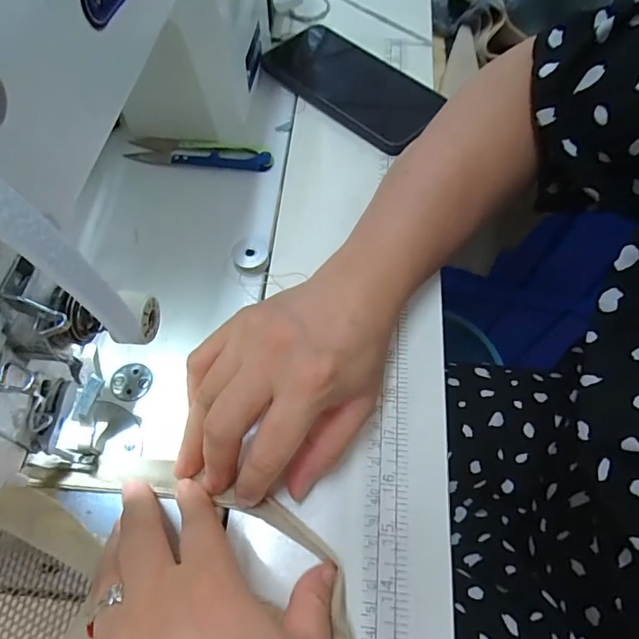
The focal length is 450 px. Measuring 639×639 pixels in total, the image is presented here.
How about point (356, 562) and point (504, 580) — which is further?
point (504, 580)

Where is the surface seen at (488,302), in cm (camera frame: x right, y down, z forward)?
(28.8, -2.9, 77.6)

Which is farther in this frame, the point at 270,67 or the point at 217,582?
the point at 270,67

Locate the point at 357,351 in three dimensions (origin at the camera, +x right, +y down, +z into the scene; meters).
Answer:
(0.019, 0.017, 0.233)

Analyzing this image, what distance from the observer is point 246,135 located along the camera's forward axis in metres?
0.376

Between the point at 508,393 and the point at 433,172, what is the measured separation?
24.3 cm

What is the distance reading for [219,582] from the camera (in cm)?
16.8

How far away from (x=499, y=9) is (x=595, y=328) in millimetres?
369

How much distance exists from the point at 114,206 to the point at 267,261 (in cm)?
12.9

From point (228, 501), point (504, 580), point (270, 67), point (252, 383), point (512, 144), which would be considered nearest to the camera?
point (252, 383)

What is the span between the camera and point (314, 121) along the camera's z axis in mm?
392

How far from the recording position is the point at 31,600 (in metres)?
0.224

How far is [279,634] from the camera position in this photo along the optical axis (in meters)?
0.159

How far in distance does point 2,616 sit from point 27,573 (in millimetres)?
20

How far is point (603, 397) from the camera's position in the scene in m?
0.240

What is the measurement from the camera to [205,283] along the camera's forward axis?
1.038 feet

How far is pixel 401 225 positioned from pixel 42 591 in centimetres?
27.7

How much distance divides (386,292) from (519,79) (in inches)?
7.45

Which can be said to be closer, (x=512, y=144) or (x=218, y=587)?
(x=218, y=587)

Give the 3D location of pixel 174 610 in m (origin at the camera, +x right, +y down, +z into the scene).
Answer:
(-0.051, 0.102, 0.156)

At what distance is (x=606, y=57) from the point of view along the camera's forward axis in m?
0.266

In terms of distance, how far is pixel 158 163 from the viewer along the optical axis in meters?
0.367

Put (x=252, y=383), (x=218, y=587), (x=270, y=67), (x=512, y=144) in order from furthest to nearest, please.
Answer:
(x=270, y=67), (x=512, y=144), (x=252, y=383), (x=218, y=587)
